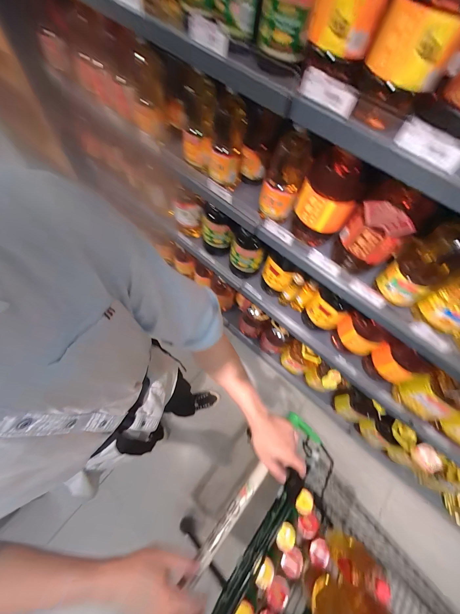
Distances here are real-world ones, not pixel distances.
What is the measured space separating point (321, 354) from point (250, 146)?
0.87 m

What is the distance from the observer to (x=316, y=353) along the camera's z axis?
110.5 centimetres

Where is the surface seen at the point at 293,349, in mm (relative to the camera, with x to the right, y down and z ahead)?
(318, 216, 1193)

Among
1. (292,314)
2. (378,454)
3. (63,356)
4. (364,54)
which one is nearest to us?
(63,356)

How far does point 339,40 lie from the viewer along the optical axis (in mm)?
408

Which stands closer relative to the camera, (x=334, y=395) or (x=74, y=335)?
(x=74, y=335)

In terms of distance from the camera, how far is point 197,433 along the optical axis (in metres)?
1.29

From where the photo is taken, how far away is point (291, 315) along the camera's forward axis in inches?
43.08

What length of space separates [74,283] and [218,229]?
0.88m

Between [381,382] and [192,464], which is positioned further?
[192,464]

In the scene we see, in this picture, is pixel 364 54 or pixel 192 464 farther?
pixel 192 464

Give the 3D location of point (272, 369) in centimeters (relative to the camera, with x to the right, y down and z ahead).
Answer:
(25.9, 37.6, 142.9)

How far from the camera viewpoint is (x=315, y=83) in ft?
1.40

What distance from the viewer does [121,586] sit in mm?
342

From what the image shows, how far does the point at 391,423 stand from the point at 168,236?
139.1 cm

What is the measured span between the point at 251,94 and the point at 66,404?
2.154 feet

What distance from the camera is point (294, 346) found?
3.873ft

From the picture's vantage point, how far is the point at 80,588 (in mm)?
332

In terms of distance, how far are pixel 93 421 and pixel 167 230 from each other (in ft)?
3.46

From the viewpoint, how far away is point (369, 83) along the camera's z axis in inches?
16.05

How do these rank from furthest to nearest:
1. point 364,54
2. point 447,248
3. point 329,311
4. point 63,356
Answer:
1. point 329,311
2. point 447,248
3. point 364,54
4. point 63,356

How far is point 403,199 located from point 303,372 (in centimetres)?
92.3

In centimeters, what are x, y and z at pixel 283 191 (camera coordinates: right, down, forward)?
(15.2, -32.6, 67.0)
